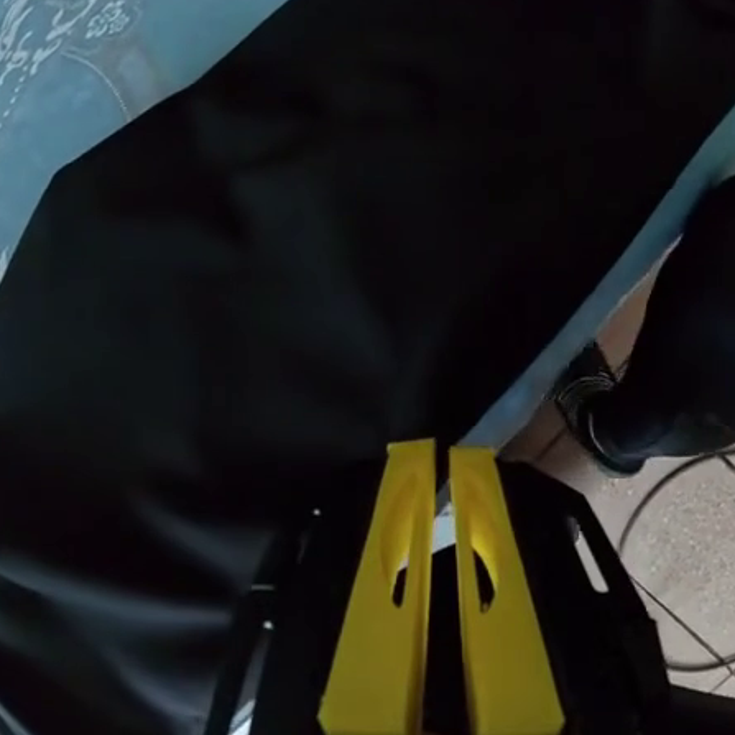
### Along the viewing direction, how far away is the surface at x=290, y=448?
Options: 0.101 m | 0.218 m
0.218 m

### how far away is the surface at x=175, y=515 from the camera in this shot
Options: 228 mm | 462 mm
228 mm

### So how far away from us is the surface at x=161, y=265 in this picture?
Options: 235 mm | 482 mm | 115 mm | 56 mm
235 mm

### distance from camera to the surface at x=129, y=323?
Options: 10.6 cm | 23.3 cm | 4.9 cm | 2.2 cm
23.3 cm

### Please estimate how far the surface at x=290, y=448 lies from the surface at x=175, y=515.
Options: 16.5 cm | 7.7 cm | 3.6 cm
7.7 cm

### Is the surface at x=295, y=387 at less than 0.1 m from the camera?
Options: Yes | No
No

